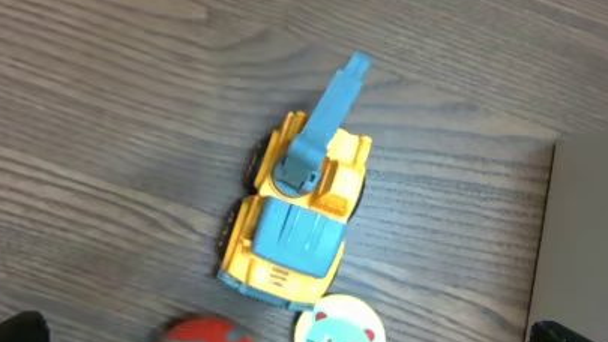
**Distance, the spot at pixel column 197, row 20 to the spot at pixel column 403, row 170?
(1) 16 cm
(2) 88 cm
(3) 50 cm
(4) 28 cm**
1

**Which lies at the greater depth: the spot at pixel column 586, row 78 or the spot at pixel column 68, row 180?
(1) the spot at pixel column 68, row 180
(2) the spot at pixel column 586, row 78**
2

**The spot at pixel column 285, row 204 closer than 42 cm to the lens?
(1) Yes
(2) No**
1

